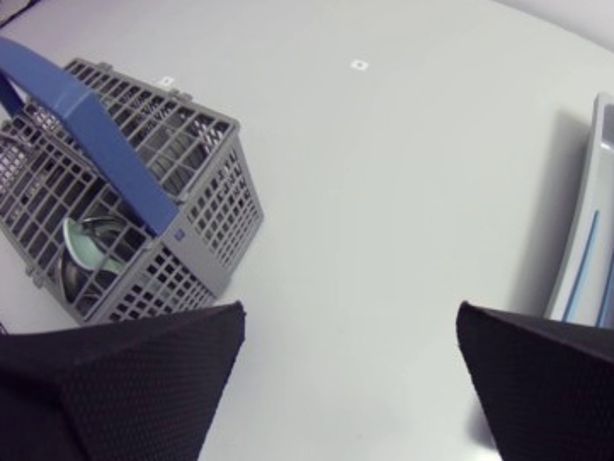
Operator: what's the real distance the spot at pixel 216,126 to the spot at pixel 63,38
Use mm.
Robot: 571 millimetres
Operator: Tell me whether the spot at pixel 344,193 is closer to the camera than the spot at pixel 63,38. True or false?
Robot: true
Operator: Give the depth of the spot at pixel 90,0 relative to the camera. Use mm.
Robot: 594 millimetres
